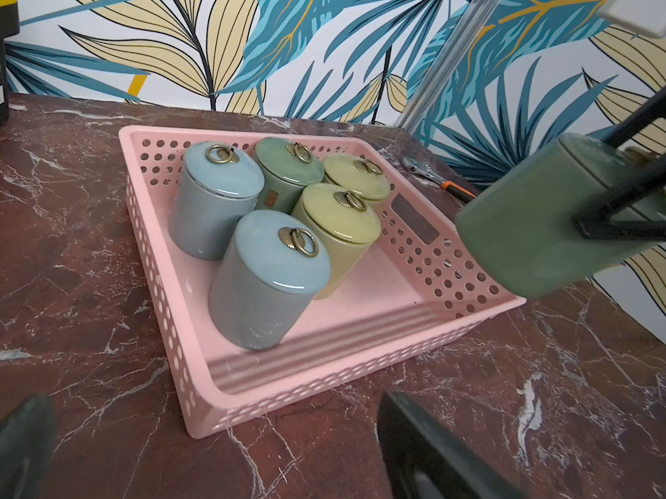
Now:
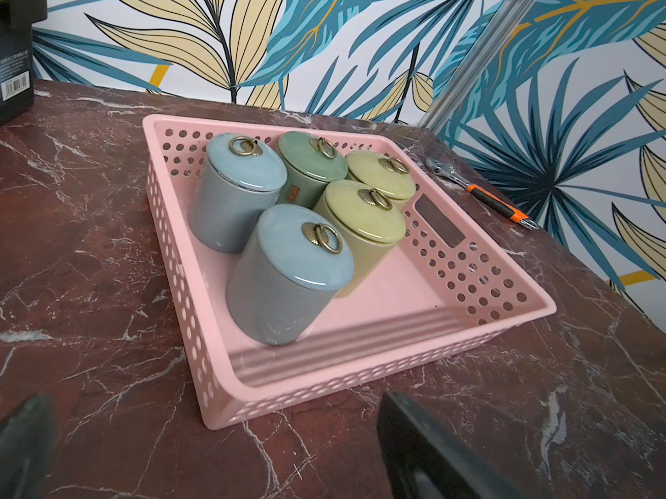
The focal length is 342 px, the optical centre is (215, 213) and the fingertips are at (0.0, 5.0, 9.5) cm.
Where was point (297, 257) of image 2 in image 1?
[275, 262]
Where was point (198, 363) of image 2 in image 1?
[180, 373]
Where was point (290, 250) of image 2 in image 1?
[268, 255]
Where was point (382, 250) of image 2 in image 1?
[358, 250]
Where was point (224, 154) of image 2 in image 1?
[201, 162]
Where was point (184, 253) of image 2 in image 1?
[161, 263]
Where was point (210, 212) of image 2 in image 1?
[189, 220]
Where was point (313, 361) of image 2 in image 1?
[296, 364]
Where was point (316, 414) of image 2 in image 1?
[300, 417]
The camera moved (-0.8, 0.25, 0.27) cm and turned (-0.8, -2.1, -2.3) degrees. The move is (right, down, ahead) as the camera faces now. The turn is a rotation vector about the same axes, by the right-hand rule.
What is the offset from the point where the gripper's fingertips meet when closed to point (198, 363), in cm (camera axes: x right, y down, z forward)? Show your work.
In image 1: (180, 373)
Lens distortion: small
With the camera's turn undone = (180, 373) rotated by (0.8, 2.1, 2.3) degrees = (187, 365)
Shift in x = 187 - 198 = -11 px
Pixels from centre = 187 - 215 = -28 px
Depth = (focal length × move right - pixels from centre × move ahead) / shift = (342 × (-0.8) - (-28) × 0.27) / (-11) = (-273.6 - (-7.56)) / (-11) = -266.04 / (-11) = 24.2 cm
Right of the camera ≈ -1.1 cm
Down from the camera ≈ 10.0 cm
From the fingertips = (right, down, depth) - fingertips = (-1.1, 10.0, 24.2) - (0.0, 5.0, 9.5) = (-1.1, 5.0, 14.7) cm
Between the fingers? no
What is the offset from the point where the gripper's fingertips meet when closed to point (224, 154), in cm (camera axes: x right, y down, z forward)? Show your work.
In image 1: (201, 162)
Lens distortion: small
With the camera's turn undone = (201, 162) rotated by (0.8, 2.1, 2.3) degrees = (216, 157)
Shift in x = 216 - 224 = -8 px, too small to triangulate
Depth ≈ 30.6 cm
Right of the camera ≈ 0.9 cm
Down from the camera ≈ -5.0 cm
From the fingertips = (right, down, depth) - fingertips = (0.9, -5.0, 30.6) - (0.0, 5.0, 9.5) = (0.9, -10.0, 21.1) cm
Between the fingers? no
